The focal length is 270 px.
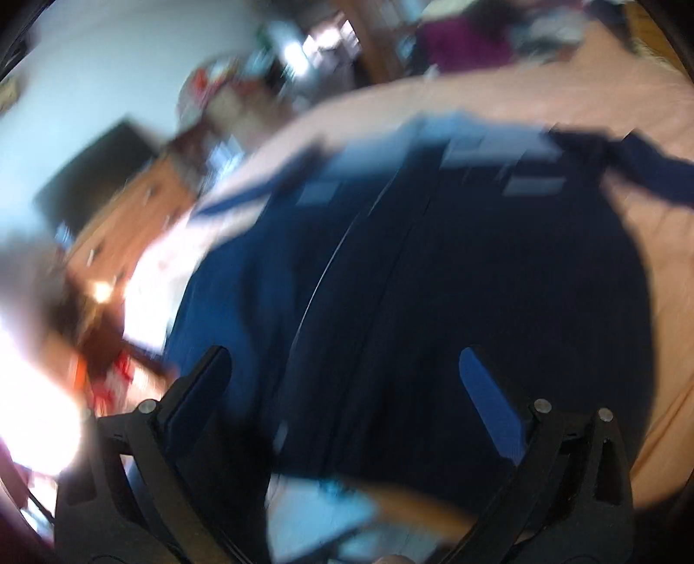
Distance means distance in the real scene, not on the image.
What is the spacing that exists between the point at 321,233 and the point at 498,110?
1.556 feet

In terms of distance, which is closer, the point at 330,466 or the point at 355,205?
the point at 330,466

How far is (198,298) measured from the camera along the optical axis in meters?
0.335

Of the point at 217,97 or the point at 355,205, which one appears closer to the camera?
the point at 355,205

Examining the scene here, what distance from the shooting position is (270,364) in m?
0.231

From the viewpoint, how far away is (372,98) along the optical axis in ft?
3.020

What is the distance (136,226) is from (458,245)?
143.5cm

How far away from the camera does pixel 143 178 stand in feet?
3.439

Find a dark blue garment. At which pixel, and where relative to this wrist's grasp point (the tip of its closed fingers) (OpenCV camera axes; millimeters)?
[456,269], offset (91, -45, 80)

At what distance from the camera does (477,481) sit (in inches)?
4.40

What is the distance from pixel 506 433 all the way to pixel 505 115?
1.856 ft

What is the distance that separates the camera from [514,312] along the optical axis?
0.163 meters

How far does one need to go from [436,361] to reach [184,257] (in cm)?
54.4

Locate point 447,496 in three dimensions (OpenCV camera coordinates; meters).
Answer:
(0.062, 0.132, 0.114)

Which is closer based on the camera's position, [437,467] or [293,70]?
[437,467]

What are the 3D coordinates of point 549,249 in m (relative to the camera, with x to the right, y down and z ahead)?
(0.168, -0.025, 0.172)

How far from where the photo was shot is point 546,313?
0.148 metres

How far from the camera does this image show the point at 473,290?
190mm
